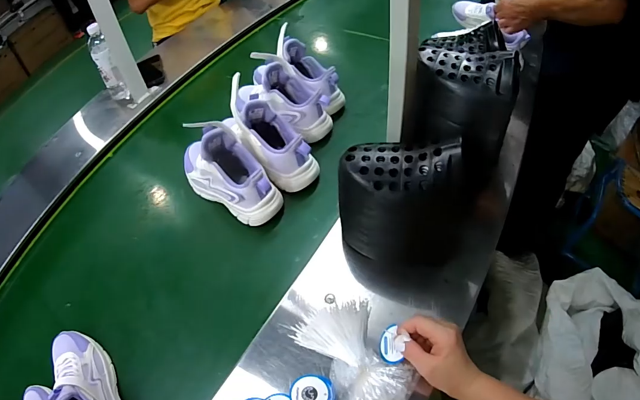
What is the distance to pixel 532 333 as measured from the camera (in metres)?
0.946

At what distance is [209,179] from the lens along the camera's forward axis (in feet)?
1.926

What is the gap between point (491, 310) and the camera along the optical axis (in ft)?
3.034

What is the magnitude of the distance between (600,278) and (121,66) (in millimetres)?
1471

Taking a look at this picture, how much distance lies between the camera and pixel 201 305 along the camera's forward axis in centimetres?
50.3

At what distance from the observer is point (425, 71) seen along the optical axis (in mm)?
456

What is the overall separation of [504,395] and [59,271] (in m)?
0.765

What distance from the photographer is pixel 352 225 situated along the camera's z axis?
492 mm

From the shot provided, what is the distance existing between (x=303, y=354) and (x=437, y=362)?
0.171 meters

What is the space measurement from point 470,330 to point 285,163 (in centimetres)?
74.5

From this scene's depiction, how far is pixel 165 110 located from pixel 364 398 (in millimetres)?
754

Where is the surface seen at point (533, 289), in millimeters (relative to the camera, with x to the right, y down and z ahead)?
(635, 247, 932)

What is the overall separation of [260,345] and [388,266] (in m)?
0.205

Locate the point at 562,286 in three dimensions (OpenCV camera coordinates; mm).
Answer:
(767, 246, 947)

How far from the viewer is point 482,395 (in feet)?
1.129

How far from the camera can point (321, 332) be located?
1.450ft

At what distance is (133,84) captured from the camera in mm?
796

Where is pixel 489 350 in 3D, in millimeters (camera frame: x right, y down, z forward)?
(481, 407, 886)
